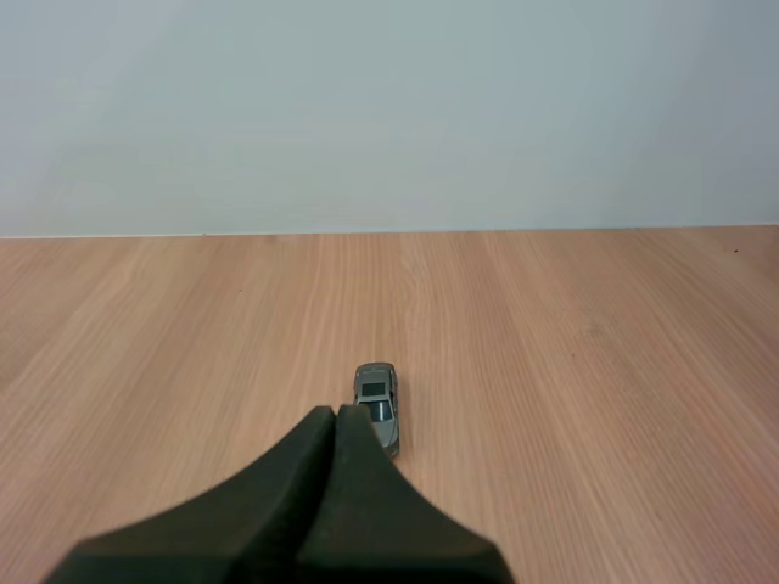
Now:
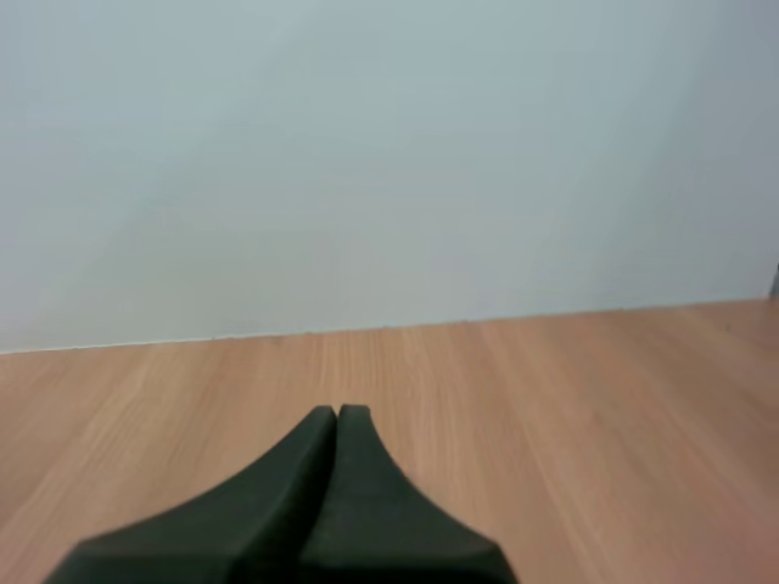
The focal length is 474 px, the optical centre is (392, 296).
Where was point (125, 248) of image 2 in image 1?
[109, 130]
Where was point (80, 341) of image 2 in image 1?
[66, 230]
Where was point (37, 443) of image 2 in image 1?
[24, 326]
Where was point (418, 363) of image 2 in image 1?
[415, 268]
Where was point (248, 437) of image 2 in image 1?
[240, 330]
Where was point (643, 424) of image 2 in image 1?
[640, 337]
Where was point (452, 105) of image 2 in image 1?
out of view
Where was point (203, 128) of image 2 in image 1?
out of view
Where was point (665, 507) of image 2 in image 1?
[654, 414]
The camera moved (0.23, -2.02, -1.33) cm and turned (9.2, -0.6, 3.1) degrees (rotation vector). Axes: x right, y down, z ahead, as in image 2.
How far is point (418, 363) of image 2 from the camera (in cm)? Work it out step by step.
In image 1: (415, 268)
Lens distortion: small
Corrected for the turn = (415, 268) rotated by (-9.2, 0.6, -3.1) degrees = (421, 343)
Parallax in y = 343 - 363 = -20 px
Pixels from centre = 343 - 296 = 47 px
Depth = (focal length * move down - pixels from centre * move ahead) / parallax = (474 * (-2.02) - 47 * (-1.33)) / (-20) = (-957.48 - (-62.51)) / (-20) = -894.97 / (-20) = 44.7 cm
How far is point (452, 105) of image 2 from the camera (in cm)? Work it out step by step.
In image 1: out of view, so can't triangulate
Depth: about 41.0 cm
